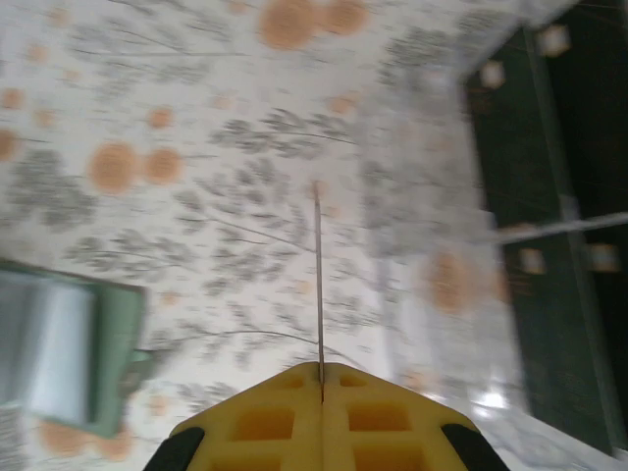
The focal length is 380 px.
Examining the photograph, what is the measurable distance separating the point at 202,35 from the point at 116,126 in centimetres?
9.7

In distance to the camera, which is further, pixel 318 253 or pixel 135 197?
pixel 135 197

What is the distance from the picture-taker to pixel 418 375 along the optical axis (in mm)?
242

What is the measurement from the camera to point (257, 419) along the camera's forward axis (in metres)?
0.07

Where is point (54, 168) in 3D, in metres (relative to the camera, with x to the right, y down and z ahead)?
(-0.209, -0.053, 0.301)

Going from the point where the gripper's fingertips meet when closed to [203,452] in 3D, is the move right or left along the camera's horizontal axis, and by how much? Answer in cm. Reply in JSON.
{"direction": "left", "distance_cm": 1.8}

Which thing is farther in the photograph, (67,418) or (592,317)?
(67,418)

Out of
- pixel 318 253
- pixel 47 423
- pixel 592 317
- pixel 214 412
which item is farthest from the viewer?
pixel 47 423

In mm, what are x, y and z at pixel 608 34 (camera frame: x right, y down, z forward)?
(112, -77, 146)

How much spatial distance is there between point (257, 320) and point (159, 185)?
12.4cm

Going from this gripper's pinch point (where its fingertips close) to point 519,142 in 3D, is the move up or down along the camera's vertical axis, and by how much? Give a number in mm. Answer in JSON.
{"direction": "up", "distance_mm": 81}

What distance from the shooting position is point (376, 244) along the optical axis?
25.4cm

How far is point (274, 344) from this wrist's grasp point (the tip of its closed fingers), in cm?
17.2

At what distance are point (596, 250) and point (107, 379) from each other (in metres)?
0.30

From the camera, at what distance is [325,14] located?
0.909 feet

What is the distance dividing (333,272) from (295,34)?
17.5 centimetres

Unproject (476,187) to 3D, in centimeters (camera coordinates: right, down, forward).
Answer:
(10.3, -3.1, 24.7)

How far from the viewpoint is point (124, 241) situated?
11.21 inches

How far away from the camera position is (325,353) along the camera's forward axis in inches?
9.93

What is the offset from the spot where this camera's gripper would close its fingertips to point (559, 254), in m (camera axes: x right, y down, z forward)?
(0.105, -0.027, 0.072)

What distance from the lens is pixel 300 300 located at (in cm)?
25.9

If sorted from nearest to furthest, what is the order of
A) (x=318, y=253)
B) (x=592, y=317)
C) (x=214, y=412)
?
(x=214, y=412) < (x=592, y=317) < (x=318, y=253)

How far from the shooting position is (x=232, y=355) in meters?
0.26

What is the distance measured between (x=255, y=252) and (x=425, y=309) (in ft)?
0.39

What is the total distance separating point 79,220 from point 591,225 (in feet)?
1.07

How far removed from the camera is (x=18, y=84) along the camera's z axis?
31.6cm
